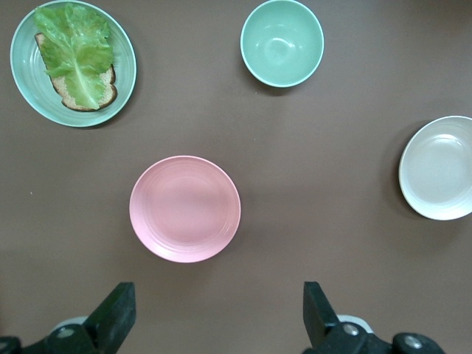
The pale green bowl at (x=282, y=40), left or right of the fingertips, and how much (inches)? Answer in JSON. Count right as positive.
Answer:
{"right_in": 3.4}
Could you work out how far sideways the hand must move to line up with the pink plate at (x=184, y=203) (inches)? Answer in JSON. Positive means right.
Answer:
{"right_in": -3.6}
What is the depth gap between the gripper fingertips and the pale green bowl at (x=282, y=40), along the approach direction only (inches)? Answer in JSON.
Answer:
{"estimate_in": 13.5}
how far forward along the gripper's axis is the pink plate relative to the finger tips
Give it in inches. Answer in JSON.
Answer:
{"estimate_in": 14.6}
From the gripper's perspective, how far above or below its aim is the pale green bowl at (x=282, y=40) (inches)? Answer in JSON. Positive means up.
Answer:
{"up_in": 10.7}
